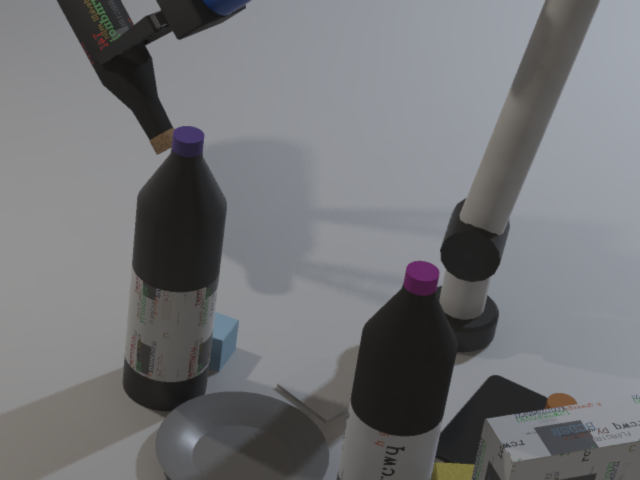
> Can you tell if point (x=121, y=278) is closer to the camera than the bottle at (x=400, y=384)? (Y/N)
N
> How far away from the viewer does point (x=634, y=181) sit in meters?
It's 2.4 metres away.
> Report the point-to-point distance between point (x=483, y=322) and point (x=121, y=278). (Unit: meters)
Around 0.4 metres, point to point.
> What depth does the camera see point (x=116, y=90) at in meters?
Estimated at 2.0 metres.
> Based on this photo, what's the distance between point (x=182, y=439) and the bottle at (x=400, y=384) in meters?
Just about 0.3 metres.
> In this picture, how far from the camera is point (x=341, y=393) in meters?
2.0 metres, roughly.
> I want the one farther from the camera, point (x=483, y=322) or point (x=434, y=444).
The farther one is point (x=483, y=322).
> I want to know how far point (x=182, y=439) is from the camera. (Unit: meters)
1.9 metres, roughly.
